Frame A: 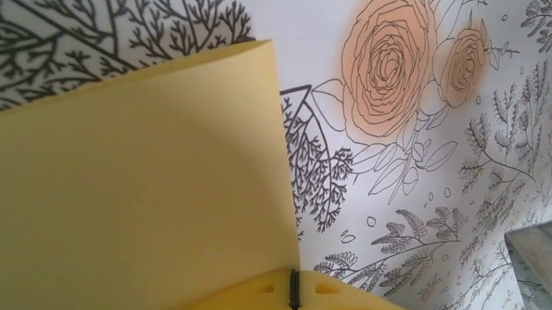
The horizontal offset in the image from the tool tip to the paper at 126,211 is 1 in left.
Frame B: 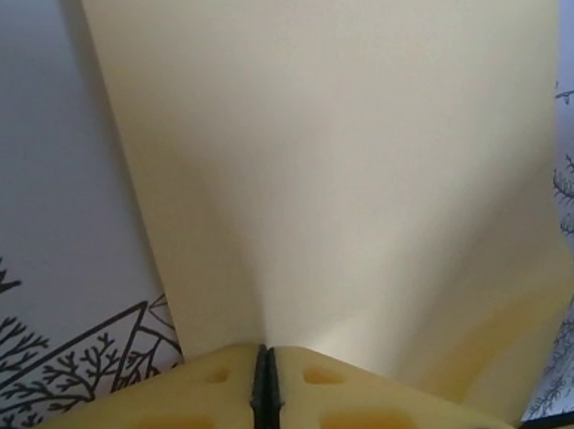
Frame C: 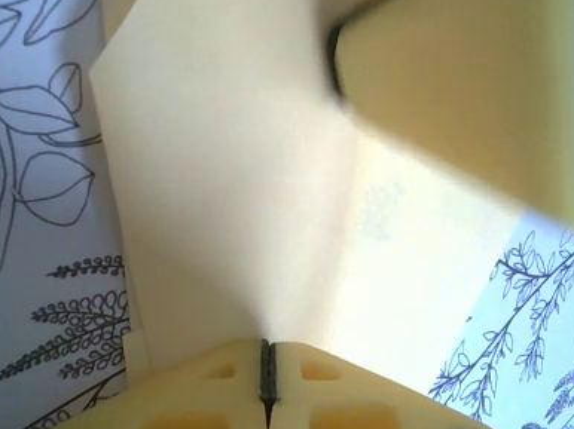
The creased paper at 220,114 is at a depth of 3 in.
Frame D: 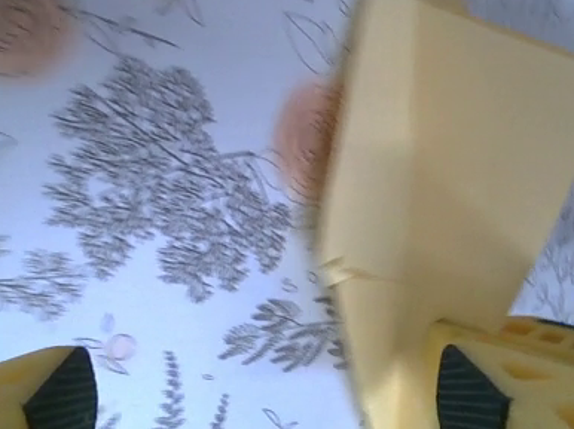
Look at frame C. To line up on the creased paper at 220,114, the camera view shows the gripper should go up.
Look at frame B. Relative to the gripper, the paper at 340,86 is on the right.
